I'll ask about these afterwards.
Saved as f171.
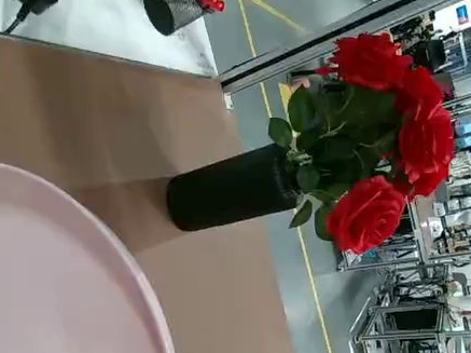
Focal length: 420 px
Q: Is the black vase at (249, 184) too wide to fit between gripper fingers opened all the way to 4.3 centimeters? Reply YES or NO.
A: YES
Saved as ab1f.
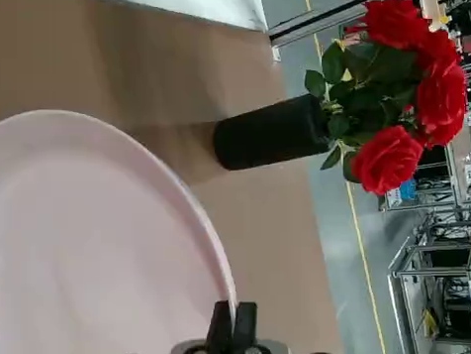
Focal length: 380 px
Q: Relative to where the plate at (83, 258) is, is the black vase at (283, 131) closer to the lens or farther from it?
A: farther
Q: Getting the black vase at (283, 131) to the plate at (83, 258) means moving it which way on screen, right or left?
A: left
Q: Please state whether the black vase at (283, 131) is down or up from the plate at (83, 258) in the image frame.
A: up
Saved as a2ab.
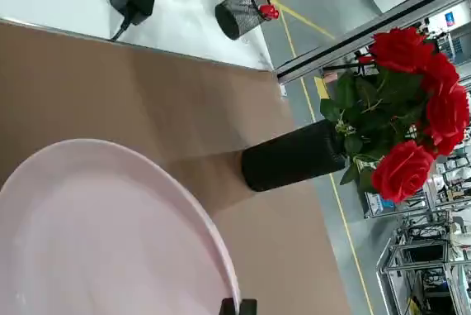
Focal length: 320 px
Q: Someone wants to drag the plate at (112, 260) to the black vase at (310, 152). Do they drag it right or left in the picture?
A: right
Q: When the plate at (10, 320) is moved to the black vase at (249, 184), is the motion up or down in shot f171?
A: up
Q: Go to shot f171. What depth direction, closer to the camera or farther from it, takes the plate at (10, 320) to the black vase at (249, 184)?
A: farther
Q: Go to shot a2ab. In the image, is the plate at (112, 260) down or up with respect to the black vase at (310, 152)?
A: down
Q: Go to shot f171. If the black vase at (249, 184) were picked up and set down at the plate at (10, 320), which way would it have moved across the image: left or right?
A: left
